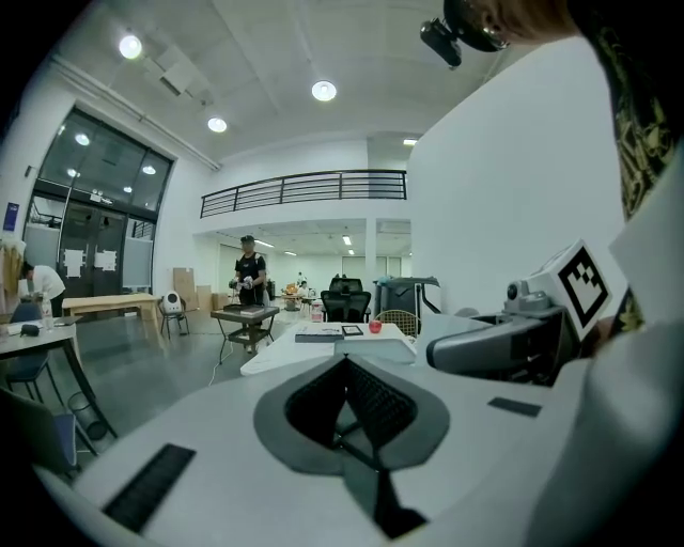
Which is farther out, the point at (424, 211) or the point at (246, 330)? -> The point at (424, 211)
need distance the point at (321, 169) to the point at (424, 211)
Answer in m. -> 2.81 meters
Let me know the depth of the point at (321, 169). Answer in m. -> 3.69 meters
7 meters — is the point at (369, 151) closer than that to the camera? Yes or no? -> Yes
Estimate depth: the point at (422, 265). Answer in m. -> 2.58 meters
